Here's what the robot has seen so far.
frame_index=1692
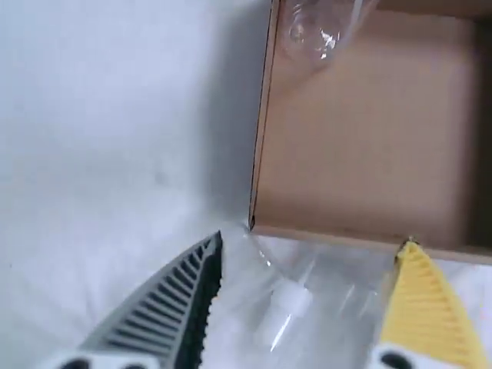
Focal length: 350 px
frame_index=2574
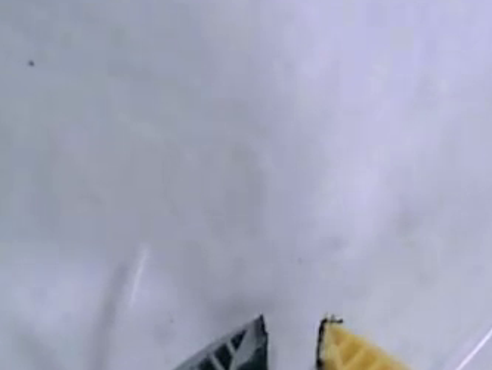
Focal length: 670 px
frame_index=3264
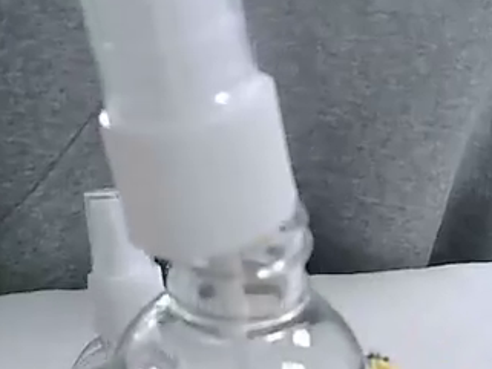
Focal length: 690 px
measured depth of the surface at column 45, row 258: 18.4 inches
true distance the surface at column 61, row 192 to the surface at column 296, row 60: 6.8 inches
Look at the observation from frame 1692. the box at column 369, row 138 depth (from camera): 8.2 inches
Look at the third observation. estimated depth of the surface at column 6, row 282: 18.6 inches
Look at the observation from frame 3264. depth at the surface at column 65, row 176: 17.7 inches
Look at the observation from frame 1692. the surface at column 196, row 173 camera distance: 8.5 inches
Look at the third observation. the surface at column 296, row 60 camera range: 17.5 inches
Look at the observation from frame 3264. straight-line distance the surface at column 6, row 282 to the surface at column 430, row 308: 11.4 inches
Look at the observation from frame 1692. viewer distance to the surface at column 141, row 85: 8.5 inches
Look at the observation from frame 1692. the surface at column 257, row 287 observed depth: 8.5 inches
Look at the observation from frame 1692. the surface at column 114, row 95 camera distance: 8.6 inches
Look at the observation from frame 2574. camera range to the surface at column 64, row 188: 5.3 inches
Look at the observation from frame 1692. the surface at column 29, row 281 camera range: 8.6 inches
